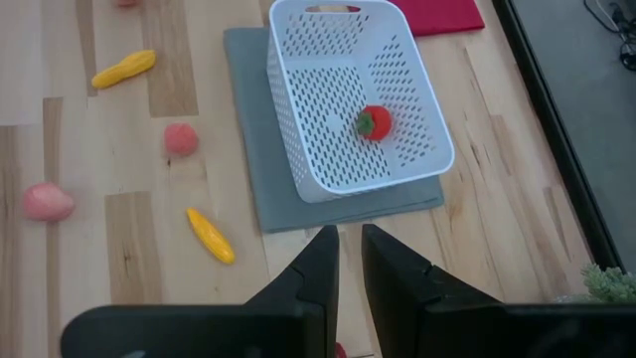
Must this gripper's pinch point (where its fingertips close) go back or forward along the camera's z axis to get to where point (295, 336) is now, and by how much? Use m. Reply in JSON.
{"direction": "back", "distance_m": 0.074}

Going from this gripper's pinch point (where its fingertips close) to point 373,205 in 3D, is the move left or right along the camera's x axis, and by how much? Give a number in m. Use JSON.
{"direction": "right", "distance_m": 0.050}

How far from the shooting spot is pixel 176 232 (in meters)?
0.30

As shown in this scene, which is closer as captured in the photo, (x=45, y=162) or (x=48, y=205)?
(x=48, y=205)

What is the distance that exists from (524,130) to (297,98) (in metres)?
0.35

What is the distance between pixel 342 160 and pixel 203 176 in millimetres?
149

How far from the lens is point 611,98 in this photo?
214.6 cm

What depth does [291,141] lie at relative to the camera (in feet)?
0.99

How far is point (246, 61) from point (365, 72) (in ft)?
0.48

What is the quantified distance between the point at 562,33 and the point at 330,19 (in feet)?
8.64

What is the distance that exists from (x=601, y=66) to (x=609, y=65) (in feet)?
0.30

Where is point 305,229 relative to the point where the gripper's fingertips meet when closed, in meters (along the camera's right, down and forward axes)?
(-0.024, 0.032, 0.225)

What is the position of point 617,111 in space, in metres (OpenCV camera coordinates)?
(1.983, -0.457, 2.120)

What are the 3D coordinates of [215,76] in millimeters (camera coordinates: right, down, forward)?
(-114, -115, 352)

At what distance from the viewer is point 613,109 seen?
211.7 cm

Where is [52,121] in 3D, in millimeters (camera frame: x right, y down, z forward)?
(-243, -54, 291)

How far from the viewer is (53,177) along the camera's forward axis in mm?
279

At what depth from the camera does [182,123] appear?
30.5 cm

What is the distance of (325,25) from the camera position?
346mm

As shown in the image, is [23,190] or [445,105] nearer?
[23,190]

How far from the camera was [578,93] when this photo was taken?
2.06 m

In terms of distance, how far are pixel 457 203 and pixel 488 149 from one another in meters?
0.10

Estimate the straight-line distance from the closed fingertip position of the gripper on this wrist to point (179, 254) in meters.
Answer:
0.23

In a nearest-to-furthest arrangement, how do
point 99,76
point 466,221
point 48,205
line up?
point 48,205, point 99,76, point 466,221

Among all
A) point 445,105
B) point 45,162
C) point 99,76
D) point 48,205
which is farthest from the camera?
point 445,105

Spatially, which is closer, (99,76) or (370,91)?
(99,76)

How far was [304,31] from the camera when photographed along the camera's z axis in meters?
0.35
